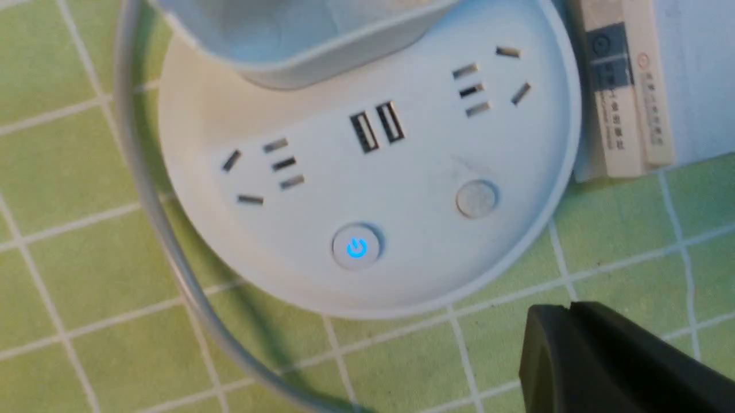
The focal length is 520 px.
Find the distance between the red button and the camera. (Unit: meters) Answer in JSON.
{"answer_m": null}

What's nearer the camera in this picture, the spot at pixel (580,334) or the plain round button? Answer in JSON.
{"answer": "spot at pixel (580,334)"}

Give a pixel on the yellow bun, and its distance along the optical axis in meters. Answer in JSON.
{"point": null, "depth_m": null}

